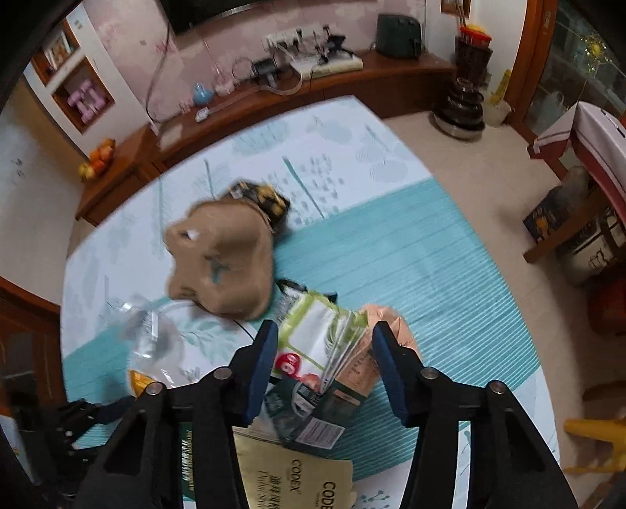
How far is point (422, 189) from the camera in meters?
0.24

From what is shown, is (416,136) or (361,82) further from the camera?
(416,136)

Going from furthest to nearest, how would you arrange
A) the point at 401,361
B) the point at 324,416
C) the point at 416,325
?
the point at 416,325 > the point at 324,416 > the point at 401,361

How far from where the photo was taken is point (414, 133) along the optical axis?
1.27 metres

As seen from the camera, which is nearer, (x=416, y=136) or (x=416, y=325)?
(x=416, y=325)

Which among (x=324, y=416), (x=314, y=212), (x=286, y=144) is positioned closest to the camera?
(x=324, y=416)

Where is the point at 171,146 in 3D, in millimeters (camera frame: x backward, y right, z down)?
(-938, -775, -615)

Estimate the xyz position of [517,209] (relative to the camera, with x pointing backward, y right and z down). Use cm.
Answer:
(-99.9, 110.2, -32.0)

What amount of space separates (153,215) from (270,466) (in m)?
0.34

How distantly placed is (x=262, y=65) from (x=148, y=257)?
1241 mm

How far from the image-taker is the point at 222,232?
162mm

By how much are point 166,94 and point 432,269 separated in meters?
1.68

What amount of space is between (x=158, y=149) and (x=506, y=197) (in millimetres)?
1954

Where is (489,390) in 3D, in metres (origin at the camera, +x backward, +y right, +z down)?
(-0.061, 0.059, 0.044)

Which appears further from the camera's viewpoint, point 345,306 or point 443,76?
point 443,76

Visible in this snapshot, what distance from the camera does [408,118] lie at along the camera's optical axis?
1327 mm

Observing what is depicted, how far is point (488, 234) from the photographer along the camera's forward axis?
3.185ft

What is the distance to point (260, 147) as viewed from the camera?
0.982 ft

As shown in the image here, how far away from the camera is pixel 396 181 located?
0.25 metres

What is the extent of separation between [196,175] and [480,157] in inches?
61.36

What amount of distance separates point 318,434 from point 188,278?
146 mm

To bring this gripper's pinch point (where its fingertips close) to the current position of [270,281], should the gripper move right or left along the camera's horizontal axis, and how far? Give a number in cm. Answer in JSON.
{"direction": "left", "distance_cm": 4.3}

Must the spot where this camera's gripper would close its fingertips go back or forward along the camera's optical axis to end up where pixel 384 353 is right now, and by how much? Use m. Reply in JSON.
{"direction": "back", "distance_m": 0.030}

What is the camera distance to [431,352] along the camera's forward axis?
7.15 inches

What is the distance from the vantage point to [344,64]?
930 millimetres

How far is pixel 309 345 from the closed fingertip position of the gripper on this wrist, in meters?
0.03

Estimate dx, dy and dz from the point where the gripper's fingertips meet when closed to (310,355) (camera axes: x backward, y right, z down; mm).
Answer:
(-18, -9, 21)
